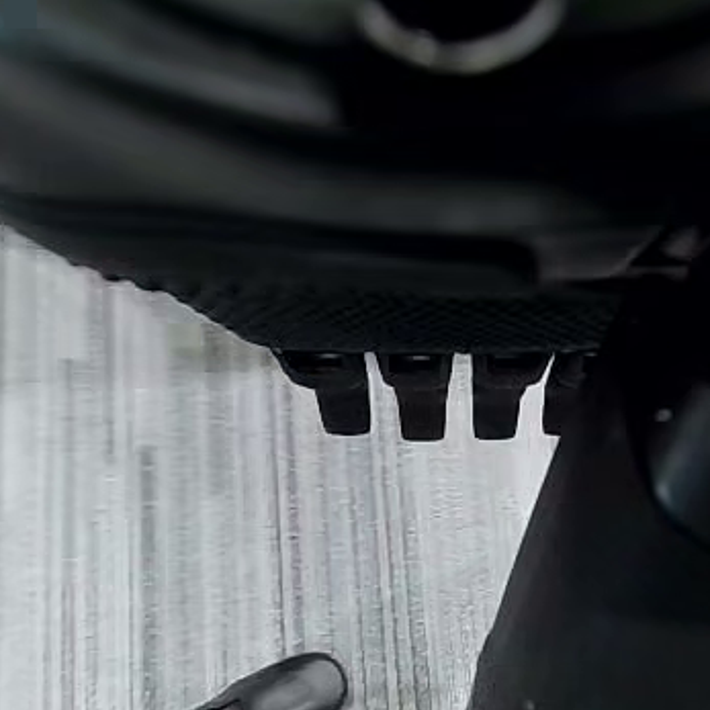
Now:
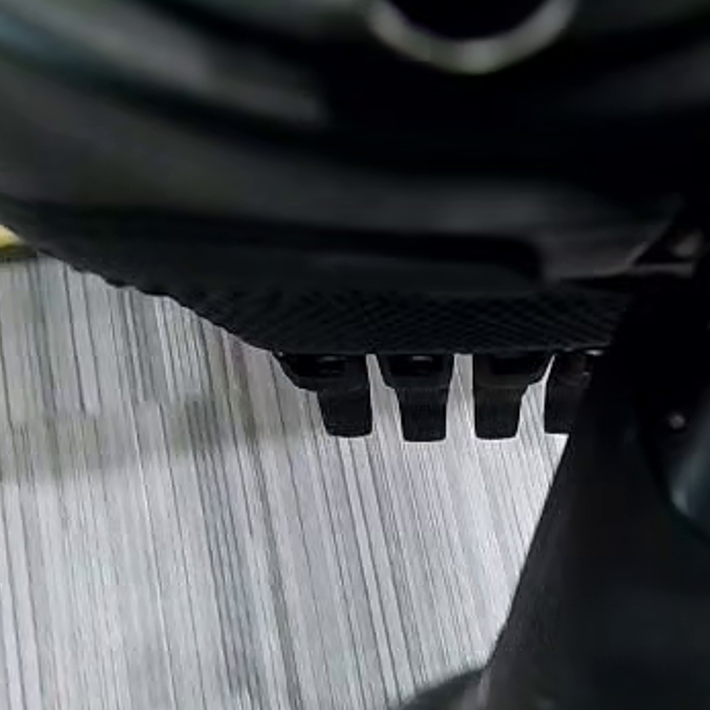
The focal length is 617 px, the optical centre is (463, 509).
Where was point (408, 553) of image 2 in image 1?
out of view
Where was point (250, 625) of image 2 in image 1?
hidden
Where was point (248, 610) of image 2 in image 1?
hidden
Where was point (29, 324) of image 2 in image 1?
hidden
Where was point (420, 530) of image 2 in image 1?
out of view
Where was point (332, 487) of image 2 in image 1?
hidden
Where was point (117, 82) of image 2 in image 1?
on the gripper
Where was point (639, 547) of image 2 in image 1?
on the gripper
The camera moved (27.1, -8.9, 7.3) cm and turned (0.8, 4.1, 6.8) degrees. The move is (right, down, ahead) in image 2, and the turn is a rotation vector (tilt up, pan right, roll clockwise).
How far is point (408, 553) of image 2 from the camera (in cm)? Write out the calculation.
Match in image 1: out of view, so can't triangulate
Depth ~ 56.9 cm
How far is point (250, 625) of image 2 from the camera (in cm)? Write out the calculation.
Match in image 1: hidden, so can't triangulate
Depth ~ 54.6 cm
